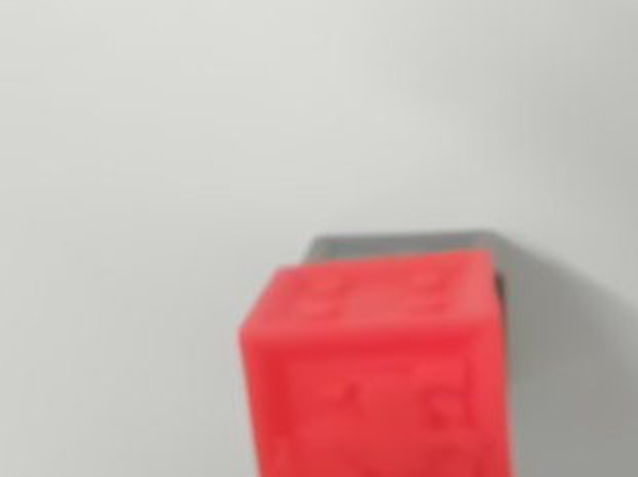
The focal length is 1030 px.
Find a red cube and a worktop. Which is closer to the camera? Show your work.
Red cube: pixel (380, 408), depth ≈ 21.4 cm
Worktop: pixel (41, 104), depth ≈ 30.1 cm
Compare the depths: 21.4 < 30.1
Answer: red cube
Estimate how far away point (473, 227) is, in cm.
31.0
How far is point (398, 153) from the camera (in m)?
0.304
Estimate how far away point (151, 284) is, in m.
0.316
